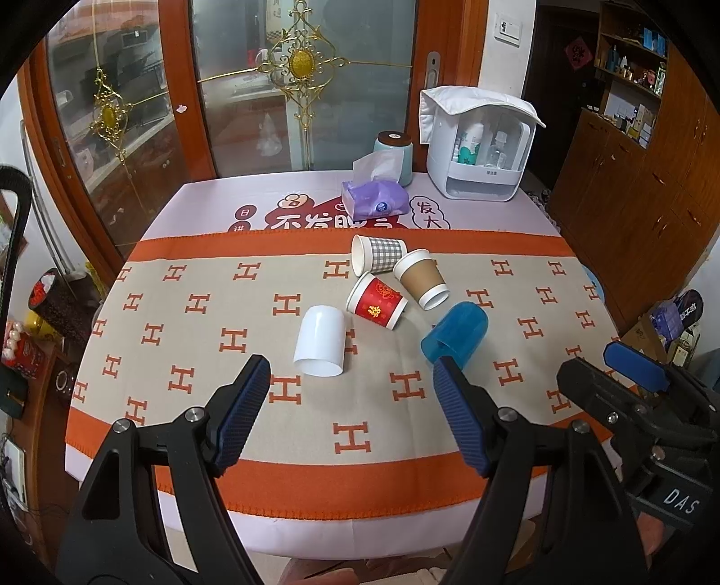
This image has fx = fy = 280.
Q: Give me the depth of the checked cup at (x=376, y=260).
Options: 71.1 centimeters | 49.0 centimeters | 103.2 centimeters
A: 49.0 centimeters
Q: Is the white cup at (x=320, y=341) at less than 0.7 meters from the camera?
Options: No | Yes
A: Yes
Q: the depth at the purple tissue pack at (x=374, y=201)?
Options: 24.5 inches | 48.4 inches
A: 24.5 inches
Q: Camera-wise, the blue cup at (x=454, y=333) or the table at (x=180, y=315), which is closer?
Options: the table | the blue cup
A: the blue cup
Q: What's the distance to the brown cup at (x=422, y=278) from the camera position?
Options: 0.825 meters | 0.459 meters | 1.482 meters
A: 0.459 meters
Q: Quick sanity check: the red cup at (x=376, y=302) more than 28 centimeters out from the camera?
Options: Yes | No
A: Yes
